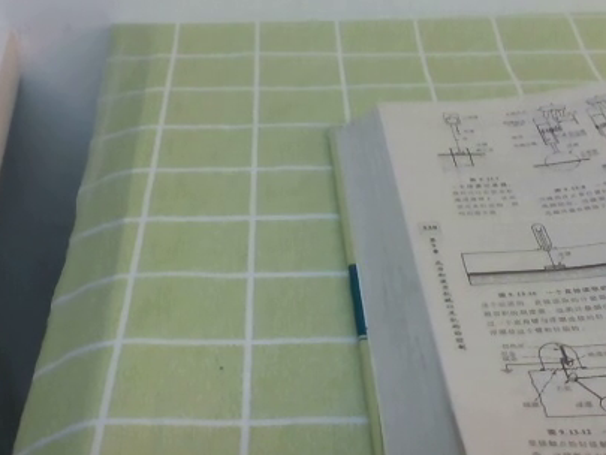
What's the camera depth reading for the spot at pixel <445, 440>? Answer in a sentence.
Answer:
The spot at pixel <445, 440> is at a depth of 29.3 centimeters.
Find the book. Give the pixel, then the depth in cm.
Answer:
<569, 289>, 34.3 centimeters
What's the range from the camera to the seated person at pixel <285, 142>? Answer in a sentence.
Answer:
This photo doesn't show any seated person.
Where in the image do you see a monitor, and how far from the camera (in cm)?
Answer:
There isn't a monitor in this view.
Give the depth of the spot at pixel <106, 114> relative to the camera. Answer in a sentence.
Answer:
Measured from the camera, the spot at pixel <106, 114> is 48.6 centimeters away.
